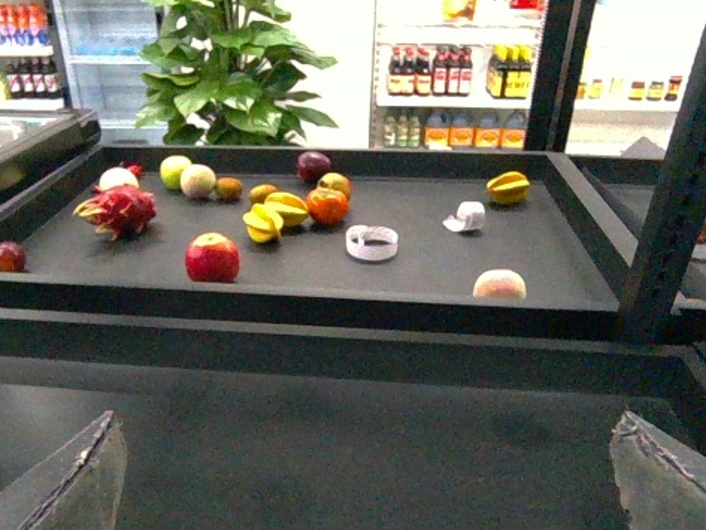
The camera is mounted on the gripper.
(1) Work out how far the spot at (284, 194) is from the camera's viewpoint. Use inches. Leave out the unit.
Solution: 45.0
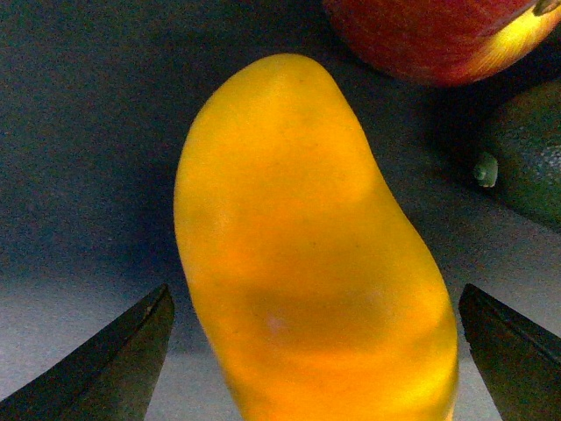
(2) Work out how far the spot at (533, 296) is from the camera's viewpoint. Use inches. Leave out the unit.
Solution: 4.8
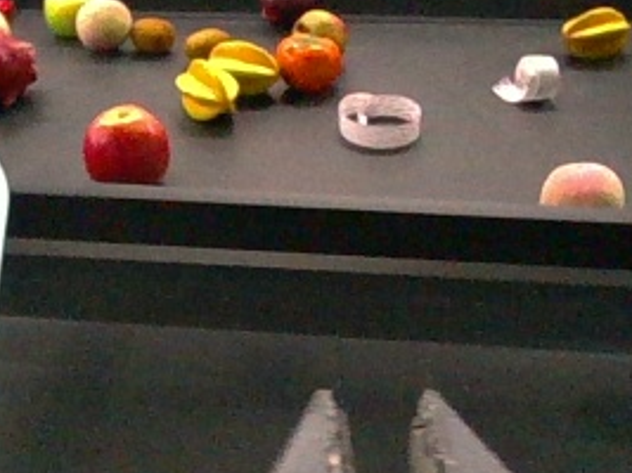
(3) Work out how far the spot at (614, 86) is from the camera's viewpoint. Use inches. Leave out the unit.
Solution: 48.0
